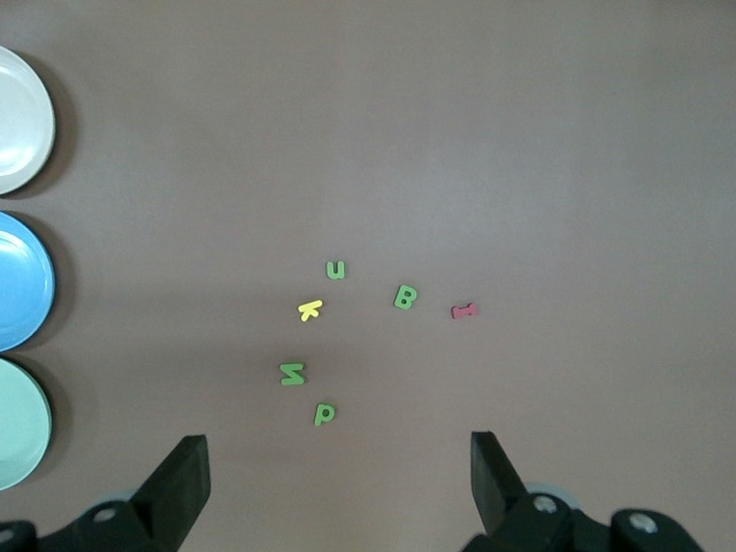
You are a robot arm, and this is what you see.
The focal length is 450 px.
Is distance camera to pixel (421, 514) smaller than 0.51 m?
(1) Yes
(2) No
2
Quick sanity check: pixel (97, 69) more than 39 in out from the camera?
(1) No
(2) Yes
1
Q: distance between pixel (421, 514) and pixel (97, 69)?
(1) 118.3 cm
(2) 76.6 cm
2
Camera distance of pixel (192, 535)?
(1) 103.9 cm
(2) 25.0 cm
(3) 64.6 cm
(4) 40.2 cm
3
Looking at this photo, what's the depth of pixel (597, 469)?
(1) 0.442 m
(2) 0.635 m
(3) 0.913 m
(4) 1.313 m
2
